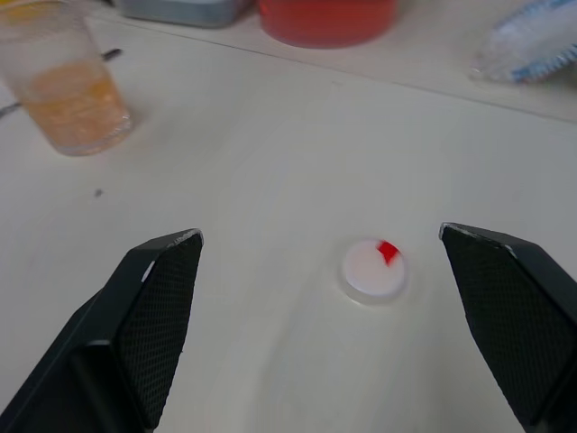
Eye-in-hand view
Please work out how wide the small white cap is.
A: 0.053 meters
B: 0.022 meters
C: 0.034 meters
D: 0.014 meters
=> C
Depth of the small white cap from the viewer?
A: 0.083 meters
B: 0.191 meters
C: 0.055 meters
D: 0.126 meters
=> B
